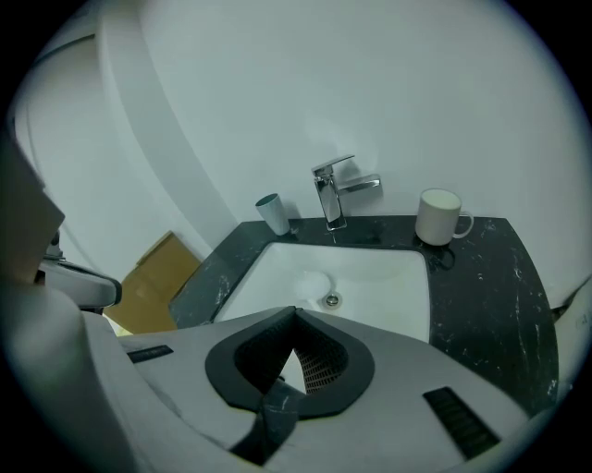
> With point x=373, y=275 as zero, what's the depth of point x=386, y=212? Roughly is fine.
Approx. 84 mm.
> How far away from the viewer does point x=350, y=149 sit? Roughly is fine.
Approx. 296 mm.
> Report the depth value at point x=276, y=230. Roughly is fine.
Approx. 484 mm.
